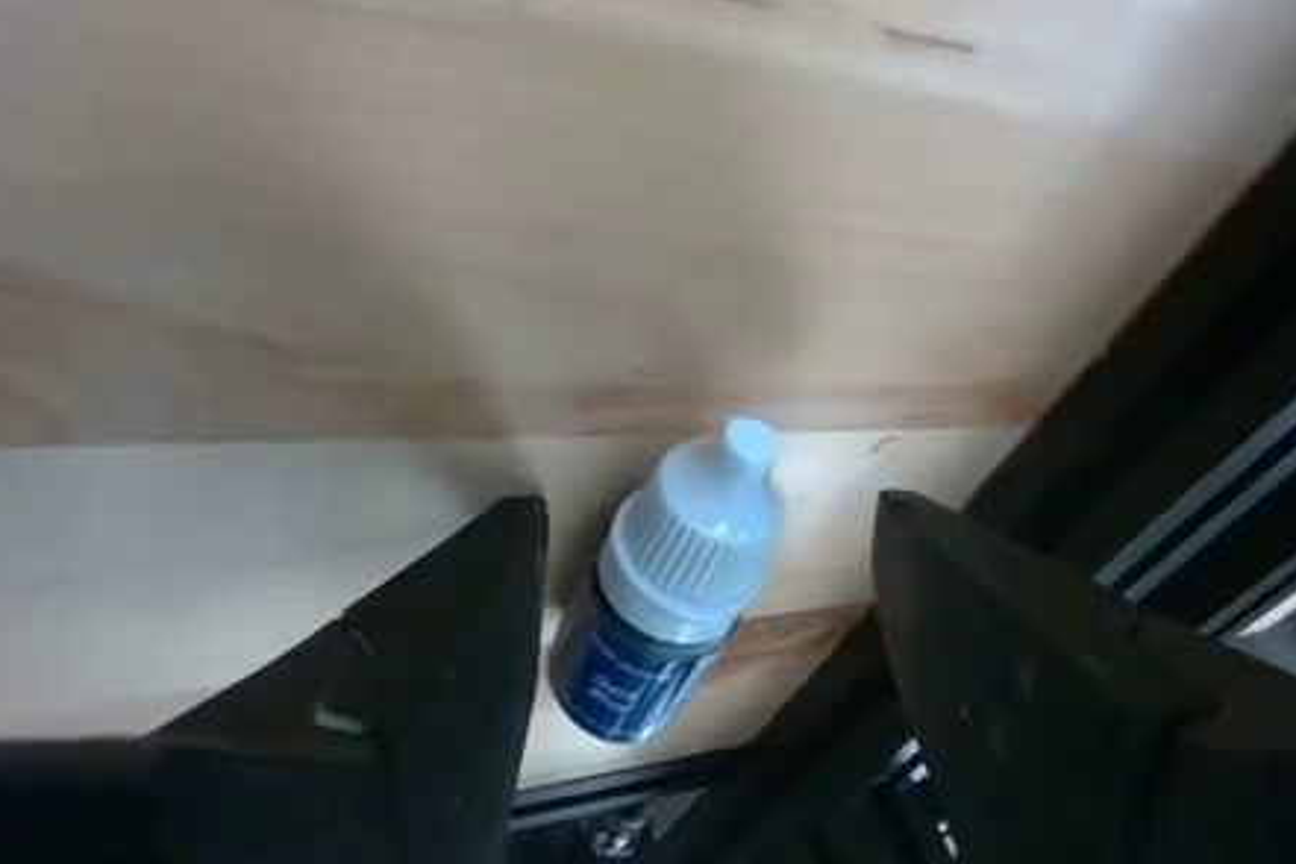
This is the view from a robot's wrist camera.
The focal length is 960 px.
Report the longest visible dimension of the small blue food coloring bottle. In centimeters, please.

4.4 cm

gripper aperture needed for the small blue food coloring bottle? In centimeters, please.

1.8 cm

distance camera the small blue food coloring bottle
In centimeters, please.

10.7 cm

